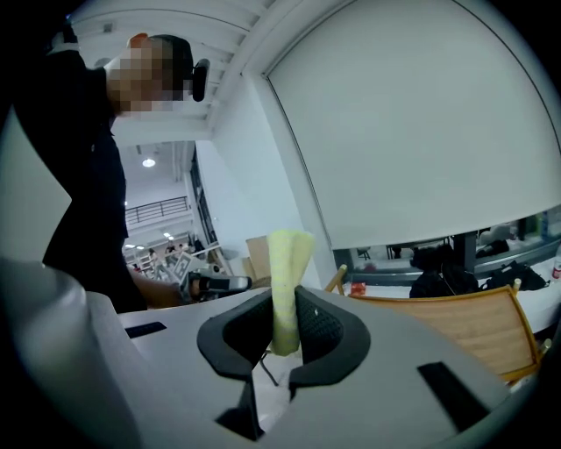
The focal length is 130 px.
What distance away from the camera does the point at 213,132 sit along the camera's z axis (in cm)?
157.5

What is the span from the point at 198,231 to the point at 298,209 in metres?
5.483

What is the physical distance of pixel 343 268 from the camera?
0.526 m

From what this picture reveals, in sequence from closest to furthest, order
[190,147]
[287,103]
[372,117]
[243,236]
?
[372,117] < [287,103] < [243,236] < [190,147]

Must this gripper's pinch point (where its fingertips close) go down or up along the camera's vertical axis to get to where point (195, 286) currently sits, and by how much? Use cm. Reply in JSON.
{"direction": "down", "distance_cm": 7.9}

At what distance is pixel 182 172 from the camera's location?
16.176ft

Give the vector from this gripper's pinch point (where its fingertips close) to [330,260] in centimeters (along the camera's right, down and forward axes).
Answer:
(34.4, 23.4, 85.4)

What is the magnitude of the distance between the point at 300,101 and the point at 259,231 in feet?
3.813

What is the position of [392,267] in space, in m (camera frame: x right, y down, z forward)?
(0.902, 0.371, 0.916)

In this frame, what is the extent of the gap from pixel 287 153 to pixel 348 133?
419 mm

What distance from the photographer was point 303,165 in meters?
0.949

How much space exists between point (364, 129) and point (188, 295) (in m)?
1.010

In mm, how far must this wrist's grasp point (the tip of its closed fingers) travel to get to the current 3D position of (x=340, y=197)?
828

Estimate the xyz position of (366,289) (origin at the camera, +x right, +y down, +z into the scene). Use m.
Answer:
(0.599, 0.492, 0.831)

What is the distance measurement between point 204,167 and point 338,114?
8.136 feet

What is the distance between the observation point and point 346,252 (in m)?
1.124

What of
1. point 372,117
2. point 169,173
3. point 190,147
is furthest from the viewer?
point 169,173

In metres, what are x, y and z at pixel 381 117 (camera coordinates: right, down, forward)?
(0.514, -0.564, 0.503)

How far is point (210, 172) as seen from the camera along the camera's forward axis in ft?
6.488

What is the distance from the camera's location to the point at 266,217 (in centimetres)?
110.5

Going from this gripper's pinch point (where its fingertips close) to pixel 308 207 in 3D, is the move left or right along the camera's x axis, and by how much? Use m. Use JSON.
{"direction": "right", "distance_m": 0.169}

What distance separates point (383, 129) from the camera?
52.1 centimetres

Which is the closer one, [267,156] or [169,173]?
[267,156]

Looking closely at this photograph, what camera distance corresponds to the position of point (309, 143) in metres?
0.865

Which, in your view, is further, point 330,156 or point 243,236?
point 243,236

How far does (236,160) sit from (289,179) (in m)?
0.776

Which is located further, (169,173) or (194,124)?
(169,173)
